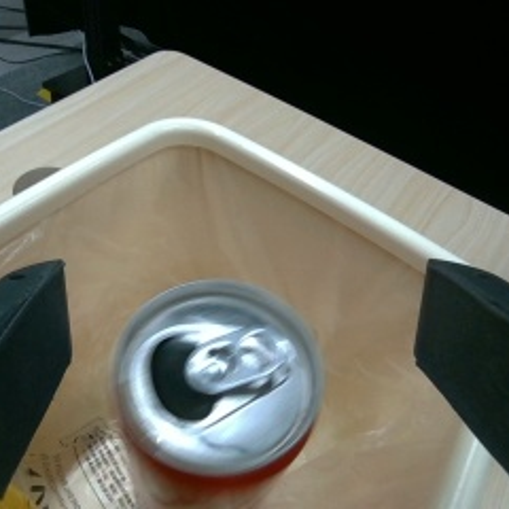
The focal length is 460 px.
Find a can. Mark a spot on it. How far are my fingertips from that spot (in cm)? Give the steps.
Where the fingertips would meet: at (249, 285), depth ≈ 11.4 cm
Can: at (217, 365), depth ≈ 12.1 cm
Ahead = object depth - fingertip depth = 12.1 - 11.4 = 0.7 cm
Right of the fingertips ≈ -0.8 cm
Down from the fingertips ≈ 2.2 cm
Distance = √(ahead² + right² + down²) = √(0.7² + (-0.8)² + 2.2²) = 2.4 cm
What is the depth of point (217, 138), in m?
0.194
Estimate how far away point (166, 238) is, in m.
0.229
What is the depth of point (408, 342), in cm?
18.9
